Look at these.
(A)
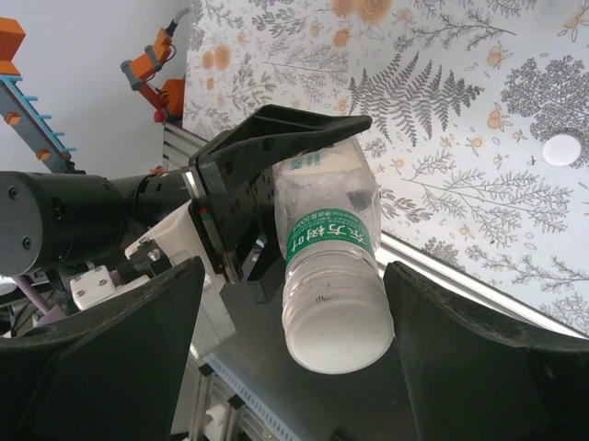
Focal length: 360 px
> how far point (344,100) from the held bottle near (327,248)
14.4 inches
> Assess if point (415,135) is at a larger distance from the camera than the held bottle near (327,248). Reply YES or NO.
YES
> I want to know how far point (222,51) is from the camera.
23.5 inches
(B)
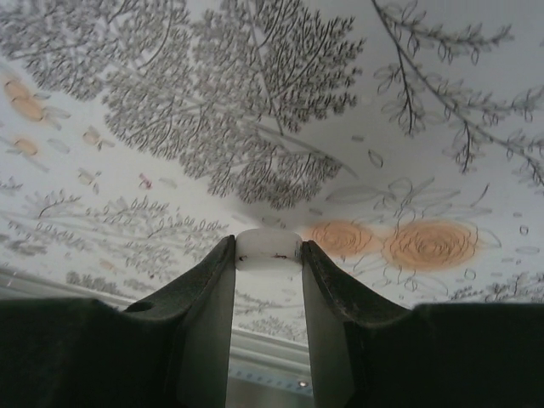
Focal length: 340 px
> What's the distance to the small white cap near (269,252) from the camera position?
5.3 inches
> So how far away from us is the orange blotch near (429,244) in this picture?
6.0 inches
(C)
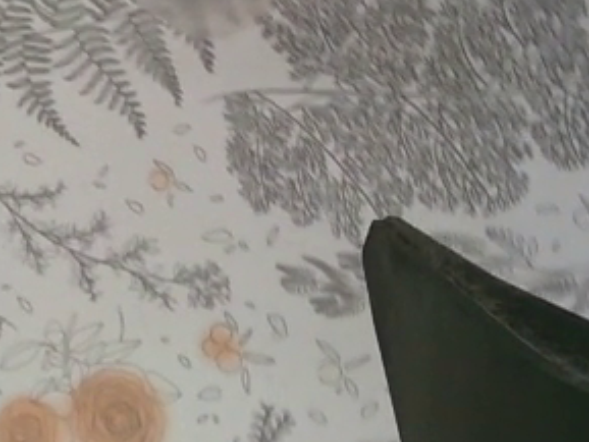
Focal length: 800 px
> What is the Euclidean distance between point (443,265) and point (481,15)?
7.2 inches
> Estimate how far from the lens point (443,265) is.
4.7 inches
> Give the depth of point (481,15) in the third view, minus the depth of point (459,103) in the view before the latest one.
7.0 inches
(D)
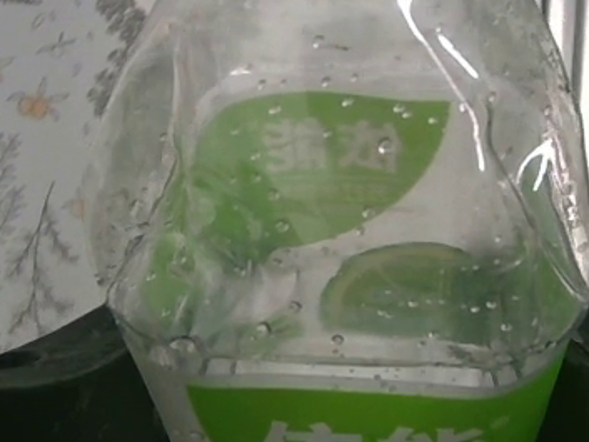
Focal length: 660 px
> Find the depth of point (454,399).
2.7 inches
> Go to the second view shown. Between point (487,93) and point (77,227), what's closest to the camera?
Point (487,93)
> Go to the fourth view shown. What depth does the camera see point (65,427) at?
2.6 inches
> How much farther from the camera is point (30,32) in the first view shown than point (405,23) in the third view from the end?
17.6 inches
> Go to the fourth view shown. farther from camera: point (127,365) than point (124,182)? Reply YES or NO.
NO
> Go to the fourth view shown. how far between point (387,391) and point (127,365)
1.2 inches
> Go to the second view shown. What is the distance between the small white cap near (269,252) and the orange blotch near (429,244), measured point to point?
3.0 inches
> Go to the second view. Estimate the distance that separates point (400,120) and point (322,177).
1.4 inches
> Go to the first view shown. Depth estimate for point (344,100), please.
18.4 inches
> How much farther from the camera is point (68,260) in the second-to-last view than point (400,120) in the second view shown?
8.2 inches
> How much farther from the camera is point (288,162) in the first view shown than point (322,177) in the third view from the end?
3.1 inches
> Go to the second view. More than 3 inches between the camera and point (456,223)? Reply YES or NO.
YES
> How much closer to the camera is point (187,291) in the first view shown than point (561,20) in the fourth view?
7.4 inches
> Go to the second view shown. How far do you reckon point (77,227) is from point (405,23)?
7.4 inches
